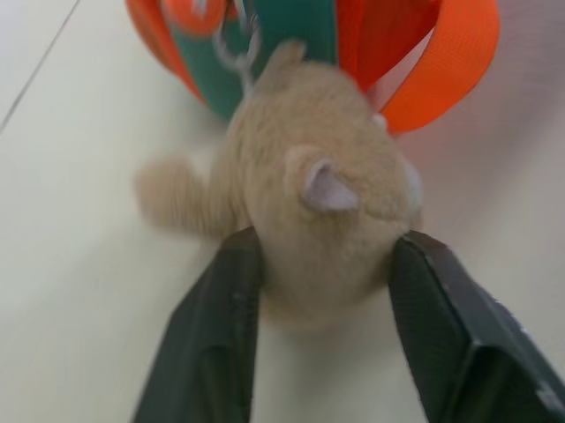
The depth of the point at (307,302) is 87 mm.
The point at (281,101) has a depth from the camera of 94 mm.
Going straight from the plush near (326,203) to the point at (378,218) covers 15 mm.
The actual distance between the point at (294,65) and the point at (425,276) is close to 71 mm.
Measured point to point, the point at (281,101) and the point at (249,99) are 13 mm apart.
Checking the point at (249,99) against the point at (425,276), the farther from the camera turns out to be the point at (249,99).
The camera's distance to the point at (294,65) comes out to 105 mm.
